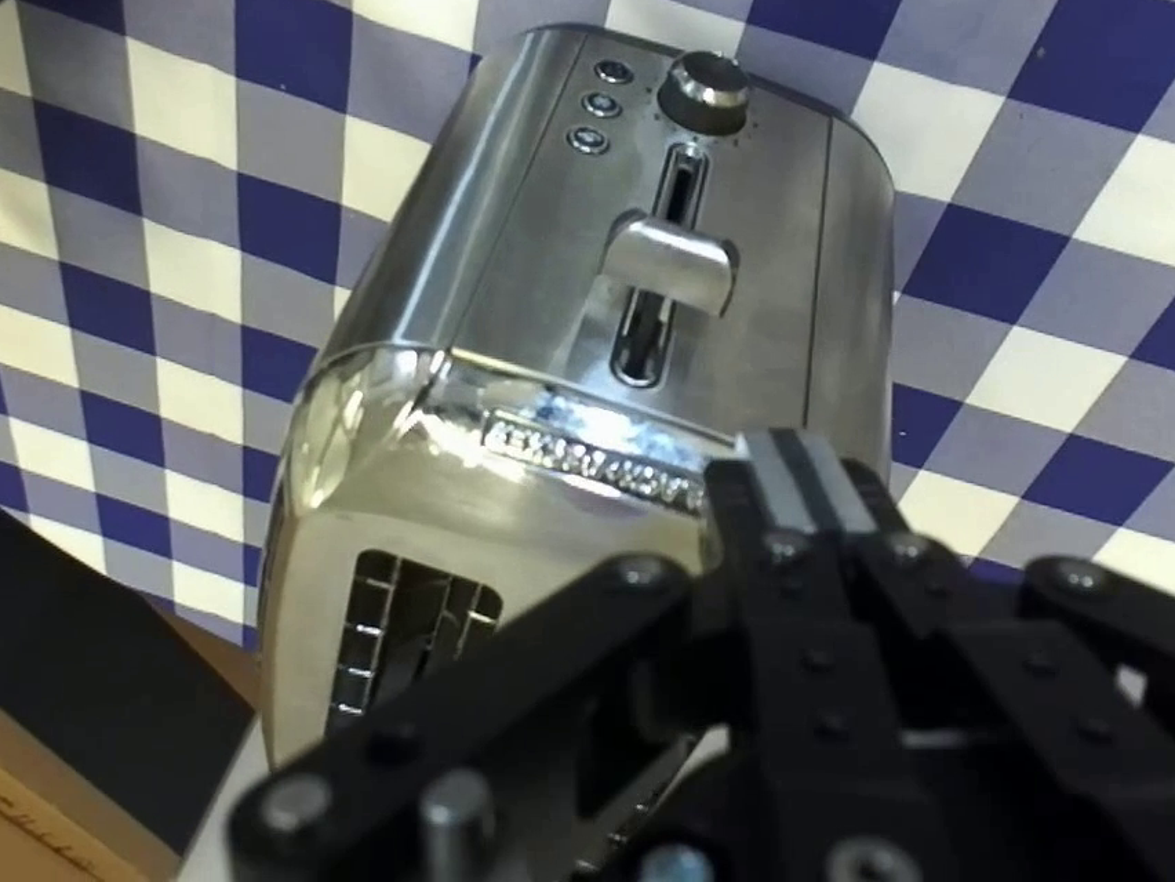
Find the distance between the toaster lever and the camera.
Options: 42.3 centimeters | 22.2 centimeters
22.2 centimeters
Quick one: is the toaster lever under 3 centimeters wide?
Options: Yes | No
Yes
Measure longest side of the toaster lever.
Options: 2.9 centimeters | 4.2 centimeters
2.9 centimeters
